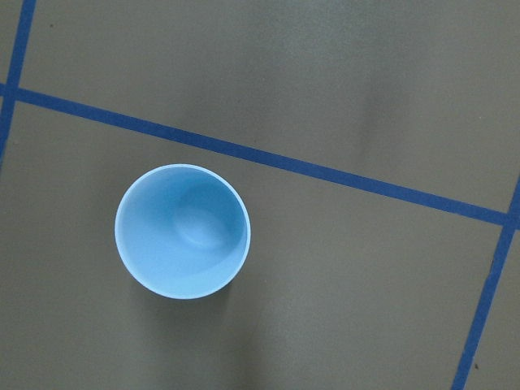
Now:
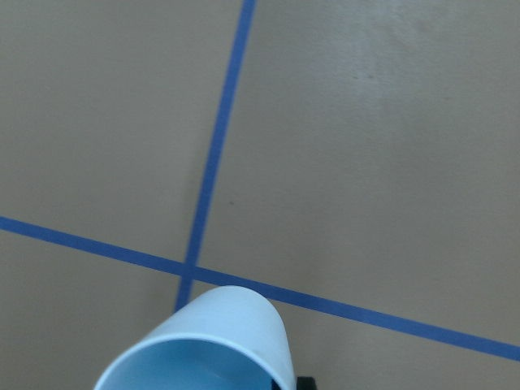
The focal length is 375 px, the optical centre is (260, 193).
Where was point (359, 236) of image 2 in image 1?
[172, 60]
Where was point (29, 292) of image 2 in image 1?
out of view
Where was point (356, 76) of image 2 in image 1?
out of view
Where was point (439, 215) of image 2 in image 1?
[245, 42]
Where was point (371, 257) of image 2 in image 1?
[182, 81]
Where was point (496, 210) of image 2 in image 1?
[297, 38]
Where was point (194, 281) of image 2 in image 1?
[17, 102]
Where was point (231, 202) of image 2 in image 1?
[52, 25]
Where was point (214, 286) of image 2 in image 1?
[36, 107]
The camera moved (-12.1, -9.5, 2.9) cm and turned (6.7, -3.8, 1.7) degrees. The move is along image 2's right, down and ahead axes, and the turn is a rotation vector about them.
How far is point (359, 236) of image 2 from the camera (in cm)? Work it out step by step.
In image 1: (172, 60)
Lens distortion: small
Without the rotation = (172, 60) rotated by (-6.7, 3.8, -1.7) degrees = (197, 111)
Disparity in x = 197 − 359 = -162 px
Pixels from centre = 197 − 260 = -63 px
Depth = (focal length × move right − pixels from centre × move ahead) ÷ disparity = (375 × (-12.1) − (-63) × 2.9) ÷ (-162) = (-4537.5 − (-182.7)) ÷ (-162) = -4354.8 ÷ (-162) = 26.9 cm
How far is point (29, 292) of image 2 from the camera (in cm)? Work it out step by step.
In image 1: out of view, so can't triangulate
Depth ≈ 29.0 cm
